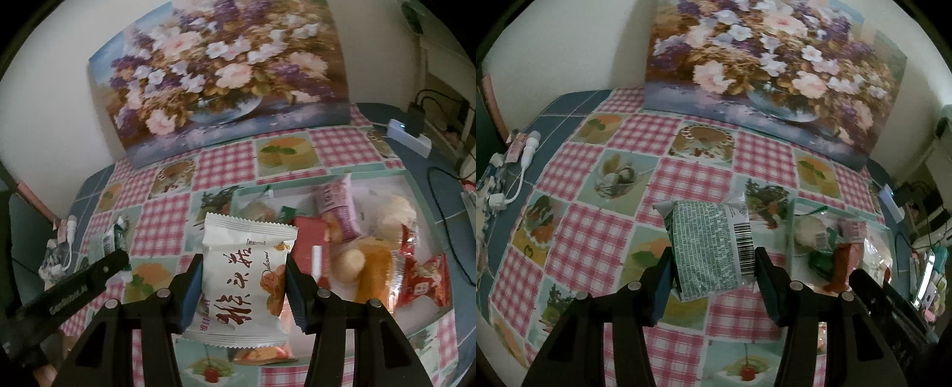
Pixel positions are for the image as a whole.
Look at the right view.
From the lens, the green-and-white snack packet at 711,247 is about 4.1 inches away.
From the lens, the checked tablecloth at 595,238 is about 8.3 inches away.
The green-and-white snack packet at 711,247 has a width of 1.9 inches.
